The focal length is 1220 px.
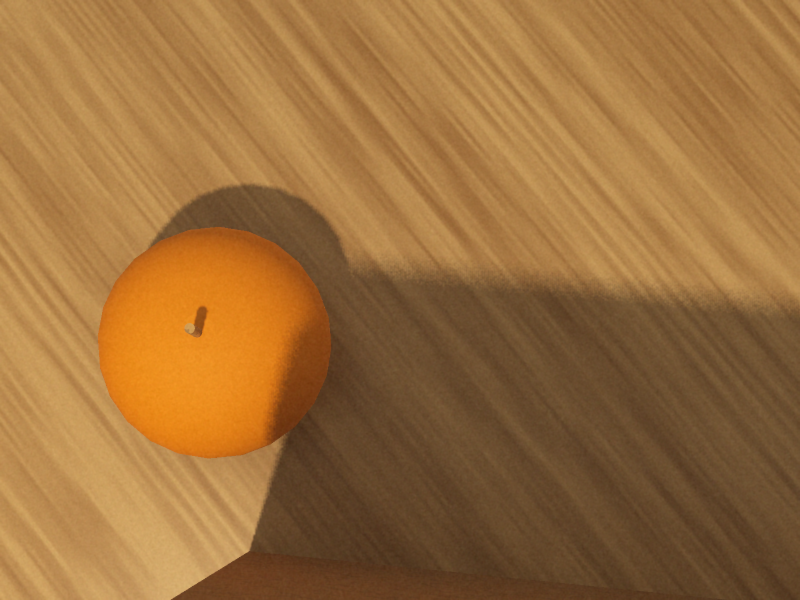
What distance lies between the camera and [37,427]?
13.83 inches

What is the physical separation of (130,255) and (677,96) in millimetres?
168

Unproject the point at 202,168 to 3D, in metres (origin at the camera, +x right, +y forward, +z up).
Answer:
(-0.058, 0.360, 0.039)

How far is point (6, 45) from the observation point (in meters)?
0.365

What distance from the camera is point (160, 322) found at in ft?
0.980

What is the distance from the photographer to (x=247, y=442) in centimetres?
31.1

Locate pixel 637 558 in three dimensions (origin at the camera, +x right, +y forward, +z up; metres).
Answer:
(0.067, 0.345, -0.073)

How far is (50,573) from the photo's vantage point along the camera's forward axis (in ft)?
1.136

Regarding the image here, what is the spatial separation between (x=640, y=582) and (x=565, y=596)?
43 millimetres

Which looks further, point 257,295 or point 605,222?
point 605,222

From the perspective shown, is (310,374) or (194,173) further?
(194,173)

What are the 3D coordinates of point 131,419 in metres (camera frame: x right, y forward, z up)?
(-0.069, 0.311, -0.031)

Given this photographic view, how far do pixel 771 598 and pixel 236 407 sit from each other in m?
0.161

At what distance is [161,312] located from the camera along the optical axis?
0.981ft

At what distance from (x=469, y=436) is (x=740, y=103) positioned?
12.7 centimetres

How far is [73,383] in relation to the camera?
1.157ft

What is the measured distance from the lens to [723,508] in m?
0.346

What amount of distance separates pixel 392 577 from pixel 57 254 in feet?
0.449

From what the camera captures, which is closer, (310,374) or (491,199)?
(310,374)

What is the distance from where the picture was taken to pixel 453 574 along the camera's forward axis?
33.8cm

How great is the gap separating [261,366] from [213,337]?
0.045ft
